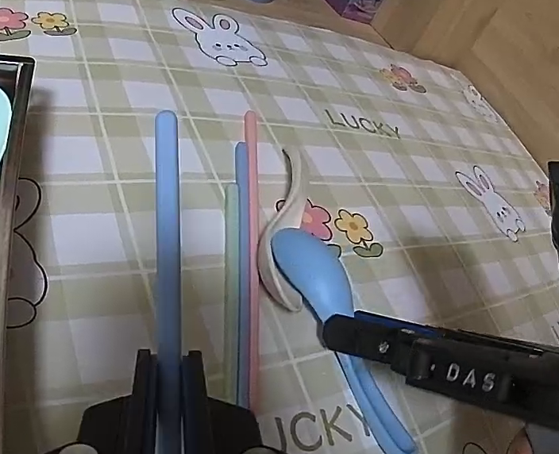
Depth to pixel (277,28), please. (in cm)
That's 51.4 cm.
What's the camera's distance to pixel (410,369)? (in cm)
Approximately 17.8 cm.
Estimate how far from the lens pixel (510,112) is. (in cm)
It's about 69.4 cm away.
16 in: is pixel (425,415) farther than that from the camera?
Nope.
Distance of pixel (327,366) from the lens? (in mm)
Depth: 257 mm.
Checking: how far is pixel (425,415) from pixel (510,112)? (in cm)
roughly 58.3 cm
